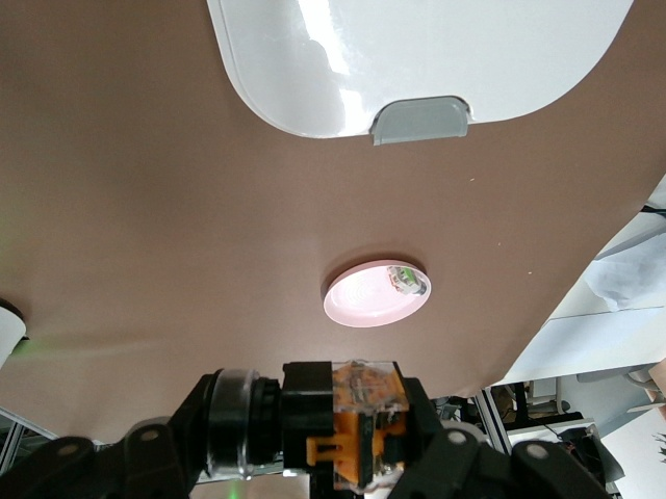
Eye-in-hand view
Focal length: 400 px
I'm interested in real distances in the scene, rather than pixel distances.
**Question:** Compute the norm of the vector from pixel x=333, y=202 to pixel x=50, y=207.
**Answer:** Roughly 33.0 cm

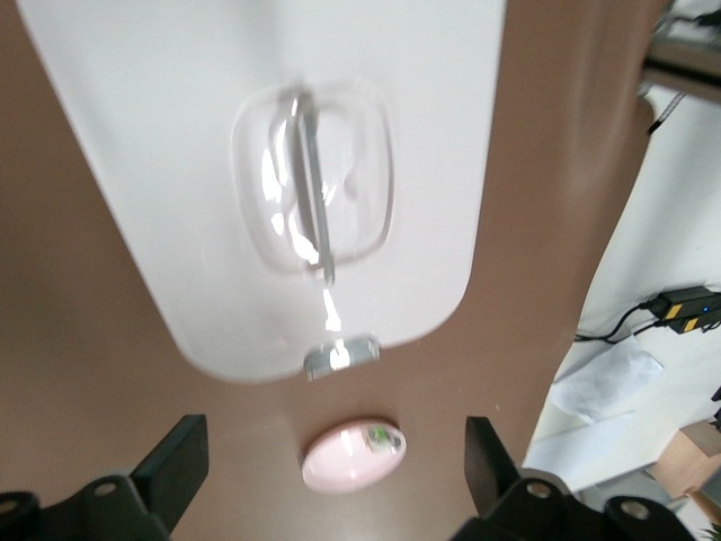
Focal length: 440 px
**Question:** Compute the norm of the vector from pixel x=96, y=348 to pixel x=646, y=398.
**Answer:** Roughly 114.4 cm

